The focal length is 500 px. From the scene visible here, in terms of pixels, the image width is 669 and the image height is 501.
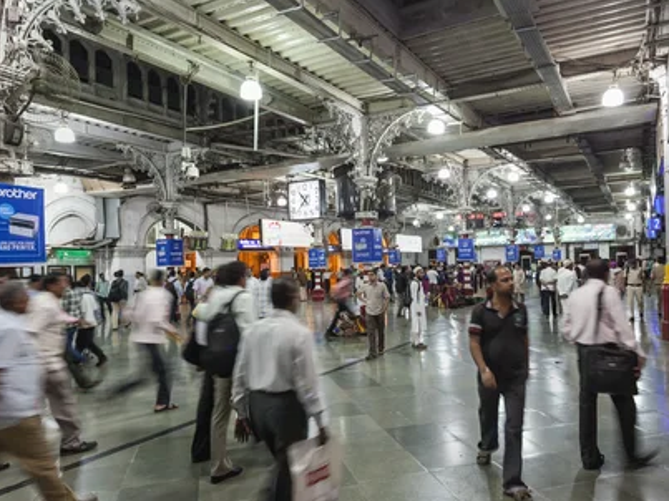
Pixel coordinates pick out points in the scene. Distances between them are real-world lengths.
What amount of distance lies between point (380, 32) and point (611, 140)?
982 cm

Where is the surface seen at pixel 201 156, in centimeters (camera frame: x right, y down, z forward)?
(-381, -270, 1494)

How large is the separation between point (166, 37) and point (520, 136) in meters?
7.74

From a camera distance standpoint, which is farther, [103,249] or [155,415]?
[103,249]

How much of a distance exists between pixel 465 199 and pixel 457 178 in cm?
90

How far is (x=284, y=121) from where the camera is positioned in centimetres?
1433

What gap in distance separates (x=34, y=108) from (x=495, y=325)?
1057cm

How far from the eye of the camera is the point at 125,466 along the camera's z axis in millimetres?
4078

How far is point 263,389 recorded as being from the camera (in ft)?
8.22

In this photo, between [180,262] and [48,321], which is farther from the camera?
[180,262]

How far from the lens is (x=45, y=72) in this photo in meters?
9.07

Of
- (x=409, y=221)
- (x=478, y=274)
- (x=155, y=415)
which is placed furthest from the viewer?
(x=409, y=221)

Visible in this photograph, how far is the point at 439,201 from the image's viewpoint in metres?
25.2

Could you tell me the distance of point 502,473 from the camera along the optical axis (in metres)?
3.43

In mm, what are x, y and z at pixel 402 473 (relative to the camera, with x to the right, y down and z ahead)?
(506, 1647, 3609)

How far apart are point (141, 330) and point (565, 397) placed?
466cm

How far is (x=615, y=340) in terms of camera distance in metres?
3.34

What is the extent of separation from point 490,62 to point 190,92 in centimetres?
833

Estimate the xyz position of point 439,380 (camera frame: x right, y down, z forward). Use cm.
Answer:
(139, 172, 645)

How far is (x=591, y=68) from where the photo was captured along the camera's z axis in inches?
372

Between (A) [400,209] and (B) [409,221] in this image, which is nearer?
(A) [400,209]

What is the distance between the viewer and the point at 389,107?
1180cm

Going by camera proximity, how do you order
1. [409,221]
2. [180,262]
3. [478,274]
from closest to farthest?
1. [180,262]
2. [478,274]
3. [409,221]
